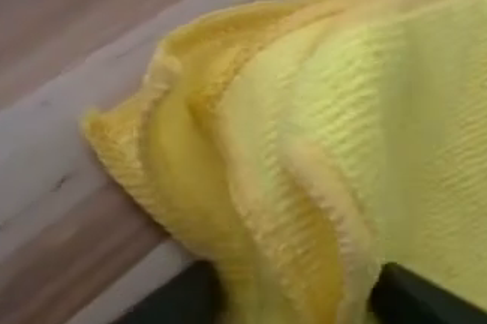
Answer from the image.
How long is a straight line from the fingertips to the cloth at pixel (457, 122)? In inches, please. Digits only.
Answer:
2.1
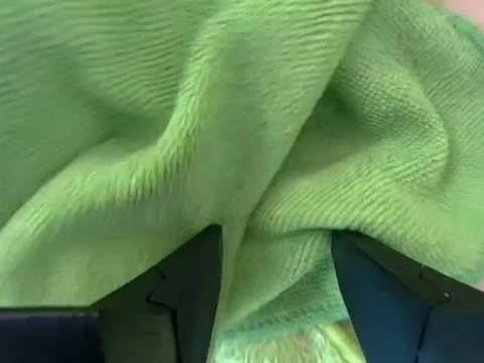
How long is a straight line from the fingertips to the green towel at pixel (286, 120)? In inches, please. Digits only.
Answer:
1.6
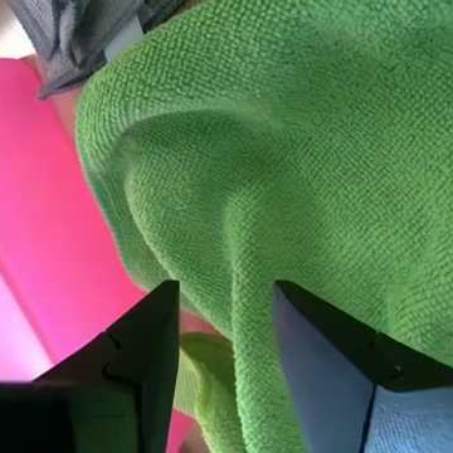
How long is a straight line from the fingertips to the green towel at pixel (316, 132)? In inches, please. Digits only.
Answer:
2.6
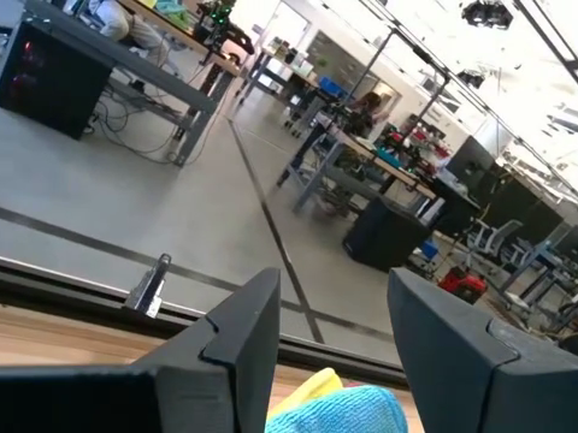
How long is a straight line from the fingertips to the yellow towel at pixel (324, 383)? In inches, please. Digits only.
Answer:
6.2
